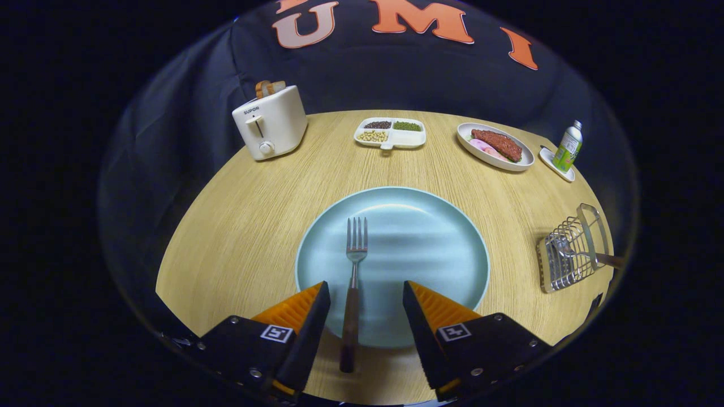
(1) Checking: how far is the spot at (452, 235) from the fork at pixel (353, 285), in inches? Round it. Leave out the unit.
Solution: 5
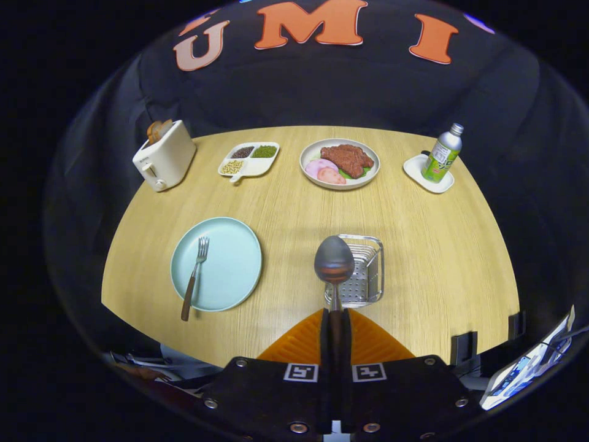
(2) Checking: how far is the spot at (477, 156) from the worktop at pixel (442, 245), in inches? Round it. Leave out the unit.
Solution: 28
